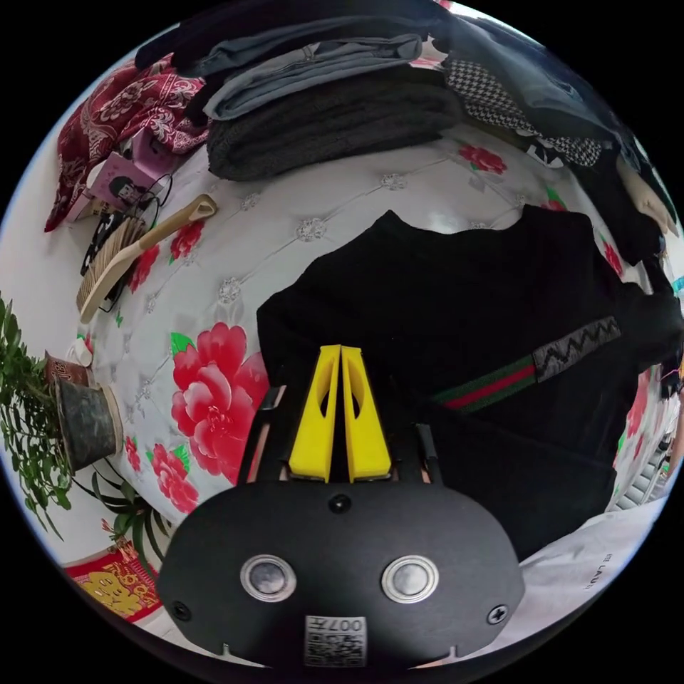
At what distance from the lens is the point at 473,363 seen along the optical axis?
16.6 centimetres

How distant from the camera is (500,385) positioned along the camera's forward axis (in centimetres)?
16.0

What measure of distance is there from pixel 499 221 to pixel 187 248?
1.509 ft

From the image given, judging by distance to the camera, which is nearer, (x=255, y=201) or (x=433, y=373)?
(x=433, y=373)

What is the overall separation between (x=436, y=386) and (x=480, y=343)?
0.060 meters

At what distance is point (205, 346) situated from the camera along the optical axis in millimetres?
222

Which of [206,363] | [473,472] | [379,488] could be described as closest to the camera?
[379,488]

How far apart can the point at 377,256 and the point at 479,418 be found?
18.8 cm

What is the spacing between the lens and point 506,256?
16.2 centimetres

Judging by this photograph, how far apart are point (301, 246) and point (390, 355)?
15.6cm

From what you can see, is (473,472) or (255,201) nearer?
(473,472)

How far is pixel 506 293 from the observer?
16.2cm

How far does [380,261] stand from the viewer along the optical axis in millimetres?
182

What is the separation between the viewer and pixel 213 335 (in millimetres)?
220

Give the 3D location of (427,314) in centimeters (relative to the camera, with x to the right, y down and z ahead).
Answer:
(7.7, -3.1, 17.5)

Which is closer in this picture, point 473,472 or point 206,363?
point 473,472

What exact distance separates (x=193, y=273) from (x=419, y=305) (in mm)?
308

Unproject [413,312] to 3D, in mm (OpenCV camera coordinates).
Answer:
(64, -32, 176)

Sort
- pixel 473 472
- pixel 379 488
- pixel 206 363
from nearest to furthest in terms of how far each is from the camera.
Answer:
pixel 379 488 < pixel 473 472 < pixel 206 363

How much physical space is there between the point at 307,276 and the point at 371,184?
15.6 centimetres

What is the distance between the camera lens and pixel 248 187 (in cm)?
23.5

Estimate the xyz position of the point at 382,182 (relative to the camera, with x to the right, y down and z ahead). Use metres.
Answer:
(0.049, -0.213, 0.203)

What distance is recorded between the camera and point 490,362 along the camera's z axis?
16.3cm
